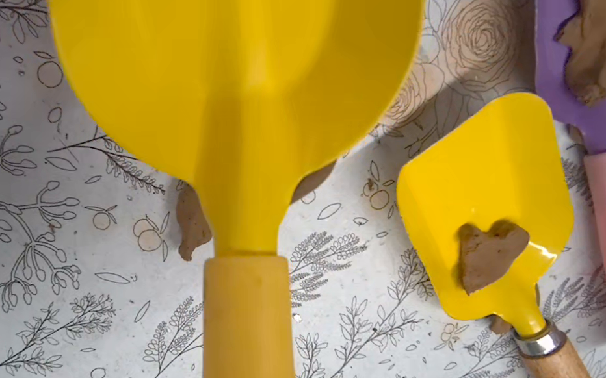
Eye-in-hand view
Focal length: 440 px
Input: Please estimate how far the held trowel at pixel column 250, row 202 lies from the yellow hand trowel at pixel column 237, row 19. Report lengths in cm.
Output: 3.4
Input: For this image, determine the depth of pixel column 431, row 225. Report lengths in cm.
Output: 19.7
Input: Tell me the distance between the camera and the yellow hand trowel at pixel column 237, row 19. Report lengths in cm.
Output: 8.8
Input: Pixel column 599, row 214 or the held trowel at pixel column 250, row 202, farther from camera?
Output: pixel column 599, row 214
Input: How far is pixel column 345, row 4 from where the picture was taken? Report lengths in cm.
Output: 8.8
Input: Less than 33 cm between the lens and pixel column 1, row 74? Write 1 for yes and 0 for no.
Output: 1
